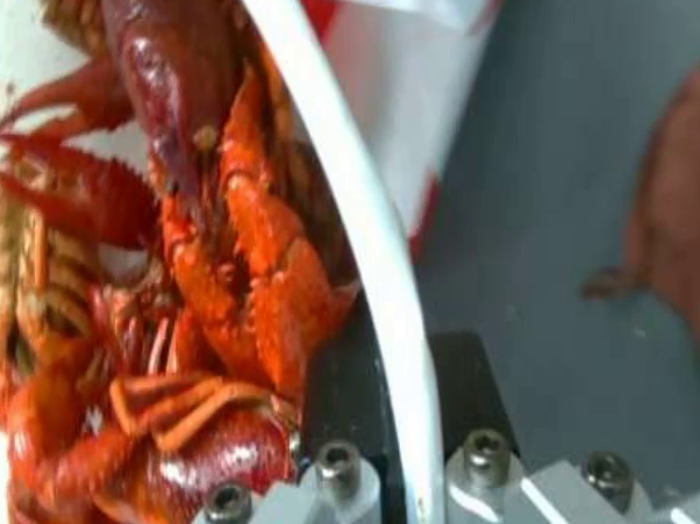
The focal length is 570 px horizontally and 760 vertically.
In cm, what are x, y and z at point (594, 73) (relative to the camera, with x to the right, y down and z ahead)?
(16.1, -9.3, 37.5)

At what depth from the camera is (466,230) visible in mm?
467

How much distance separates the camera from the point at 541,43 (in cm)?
39.9

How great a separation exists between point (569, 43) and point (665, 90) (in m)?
0.068

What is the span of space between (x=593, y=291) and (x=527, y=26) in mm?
148

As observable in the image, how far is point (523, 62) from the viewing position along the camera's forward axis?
411 mm

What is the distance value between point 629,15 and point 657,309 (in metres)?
0.140

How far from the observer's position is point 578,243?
1.302 ft

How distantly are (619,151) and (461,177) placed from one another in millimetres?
126

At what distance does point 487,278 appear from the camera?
1.501 ft

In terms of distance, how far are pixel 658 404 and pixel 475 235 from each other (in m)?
0.161

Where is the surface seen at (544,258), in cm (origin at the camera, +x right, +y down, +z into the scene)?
(14.3, -0.1, 41.7)

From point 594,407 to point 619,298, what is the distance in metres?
0.064

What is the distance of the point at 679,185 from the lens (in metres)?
0.326

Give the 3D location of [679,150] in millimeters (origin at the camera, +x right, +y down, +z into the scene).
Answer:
(186, -47, 322)

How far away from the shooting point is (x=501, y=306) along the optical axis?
45.1 centimetres

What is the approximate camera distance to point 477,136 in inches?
17.59

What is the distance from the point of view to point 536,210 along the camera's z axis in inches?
16.47
